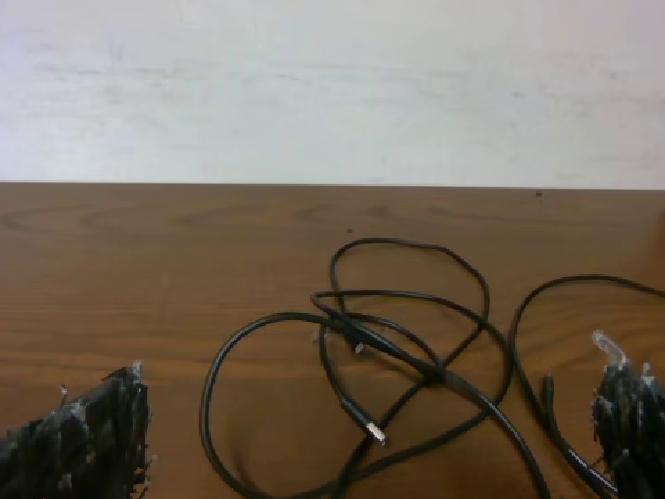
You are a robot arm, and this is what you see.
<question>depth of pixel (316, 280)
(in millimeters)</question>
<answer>About 421 millimeters.</answer>
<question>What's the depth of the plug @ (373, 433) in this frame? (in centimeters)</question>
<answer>About 27.1 centimeters.</answer>
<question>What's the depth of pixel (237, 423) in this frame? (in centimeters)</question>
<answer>About 28.7 centimeters.</answer>
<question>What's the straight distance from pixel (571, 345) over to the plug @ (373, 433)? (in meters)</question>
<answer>About 0.187 meters.</answer>
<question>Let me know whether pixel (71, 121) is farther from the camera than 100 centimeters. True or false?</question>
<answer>False.</answer>
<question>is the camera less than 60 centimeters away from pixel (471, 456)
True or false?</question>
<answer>True.</answer>
